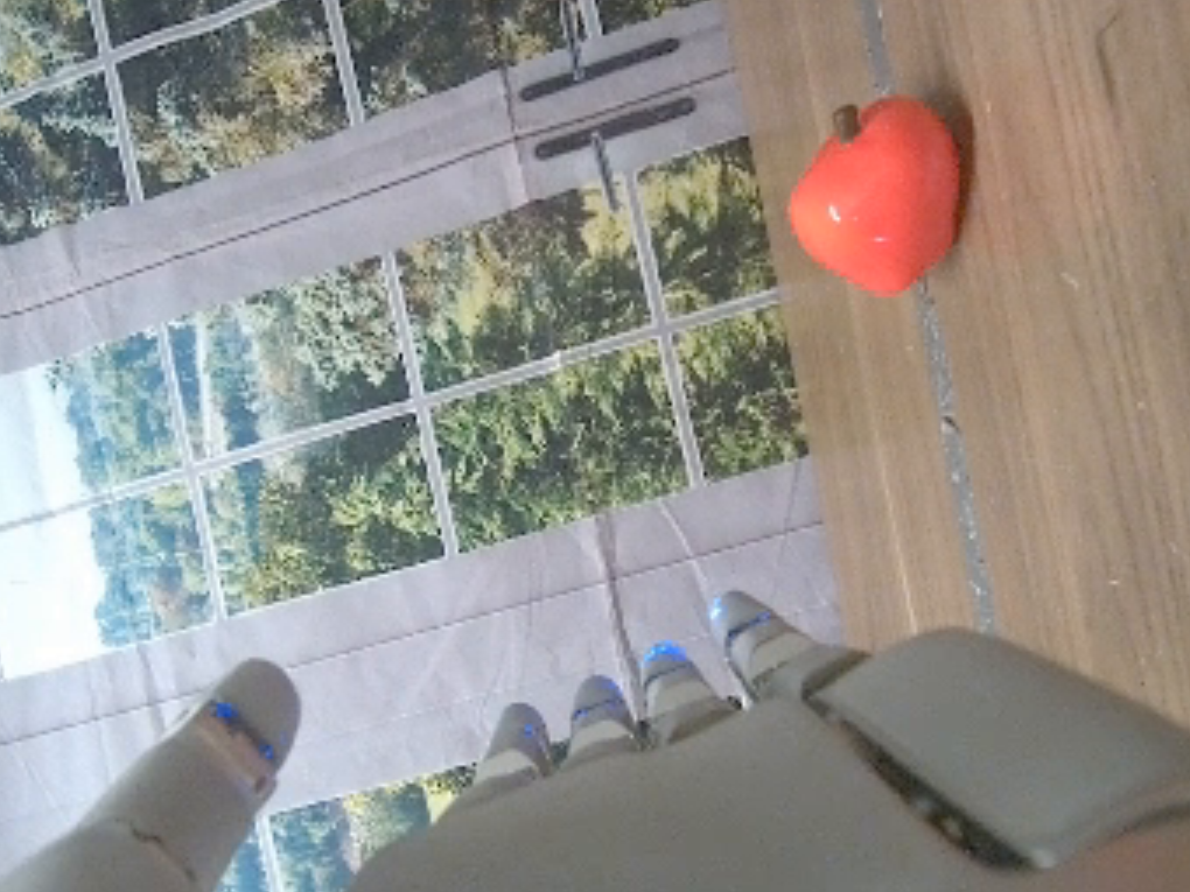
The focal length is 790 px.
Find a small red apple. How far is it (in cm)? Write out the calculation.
Pixel: (873, 197)
Endpoints: (817, 155), (952, 229)
Span in pixels = sqrt((952 - 817)^2 + (229 - 155)^2) = 154 px
Real span: about 5.4 cm
Distance = focal length * real span / span in pixels = 790 * 5.4 / 154 = 27.7 cm
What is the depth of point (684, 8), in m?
0.594
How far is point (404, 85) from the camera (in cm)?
62.2
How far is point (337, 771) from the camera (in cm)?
61.9
